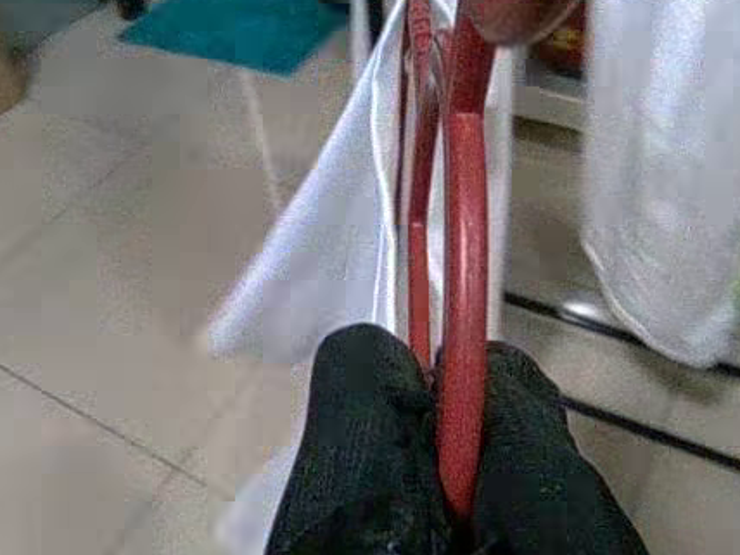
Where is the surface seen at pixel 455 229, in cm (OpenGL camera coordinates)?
(0.9, 0.5, -7.1)

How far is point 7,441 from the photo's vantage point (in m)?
0.962

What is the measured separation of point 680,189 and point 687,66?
104 mm

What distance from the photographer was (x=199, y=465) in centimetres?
91.6

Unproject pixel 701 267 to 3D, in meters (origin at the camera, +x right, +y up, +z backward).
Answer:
(0.300, 0.009, -0.636)

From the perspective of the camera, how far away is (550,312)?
1.037 meters

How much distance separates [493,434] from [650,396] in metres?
0.937

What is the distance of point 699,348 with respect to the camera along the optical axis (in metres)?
0.721

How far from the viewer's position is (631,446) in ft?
2.906

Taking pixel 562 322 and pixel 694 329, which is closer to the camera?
pixel 694 329

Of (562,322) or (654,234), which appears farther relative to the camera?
(562,322)

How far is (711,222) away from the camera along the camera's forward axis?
58.8 cm

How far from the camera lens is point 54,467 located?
3.056 ft

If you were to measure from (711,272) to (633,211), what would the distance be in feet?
0.307

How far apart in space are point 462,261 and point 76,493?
3.169 ft

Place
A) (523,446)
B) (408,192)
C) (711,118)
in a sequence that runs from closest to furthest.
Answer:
(523,446) < (408,192) < (711,118)

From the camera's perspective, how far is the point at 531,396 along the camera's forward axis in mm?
75
